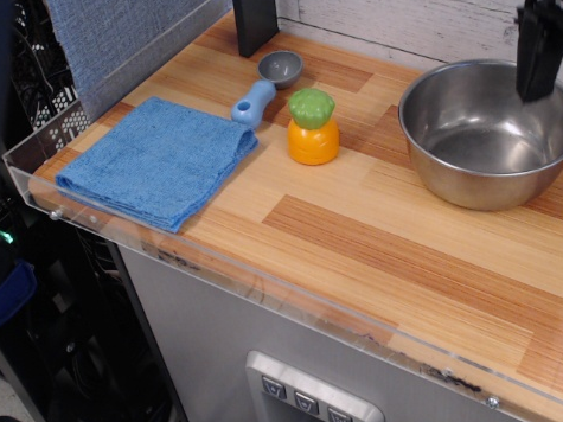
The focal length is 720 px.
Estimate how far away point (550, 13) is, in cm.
40.1
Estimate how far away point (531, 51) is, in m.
0.408
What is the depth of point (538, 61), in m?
0.412
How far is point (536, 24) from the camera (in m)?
0.398
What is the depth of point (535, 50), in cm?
40.5
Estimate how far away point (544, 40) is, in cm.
40.4
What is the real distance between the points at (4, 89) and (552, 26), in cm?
32.5
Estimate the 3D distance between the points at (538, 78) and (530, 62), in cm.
1.5
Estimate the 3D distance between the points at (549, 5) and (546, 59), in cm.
3.1
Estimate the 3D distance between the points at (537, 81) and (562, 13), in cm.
4.0
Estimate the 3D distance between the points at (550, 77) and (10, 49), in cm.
34.8
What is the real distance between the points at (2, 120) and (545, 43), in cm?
32.5
